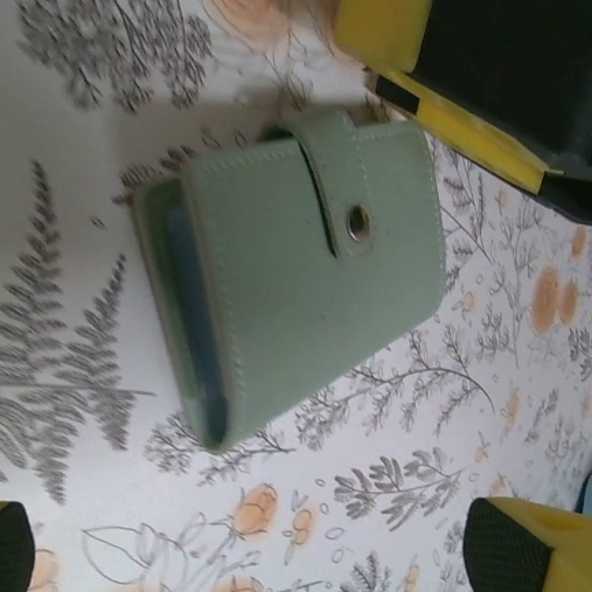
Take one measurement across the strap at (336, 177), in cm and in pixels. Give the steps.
Actual size ≈ 4.1 cm
Edge pixels: (299, 116), (374, 238)
Size in the image = √((374 − 299)² + (238 − 116)²) = 143 px
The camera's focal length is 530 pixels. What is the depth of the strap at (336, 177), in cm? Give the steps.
Depth = focal length × actual size ÷ size in the image = 530 × 4.1 ÷ 143 = 15.2 cm
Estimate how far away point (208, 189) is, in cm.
11.7
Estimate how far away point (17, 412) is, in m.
0.118
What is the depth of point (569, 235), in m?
0.322
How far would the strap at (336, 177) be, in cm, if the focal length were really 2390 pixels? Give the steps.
Depth = focal length × actual size ÷ size in the image = 2390 × 4.1 ÷ 143 = 68.5 cm
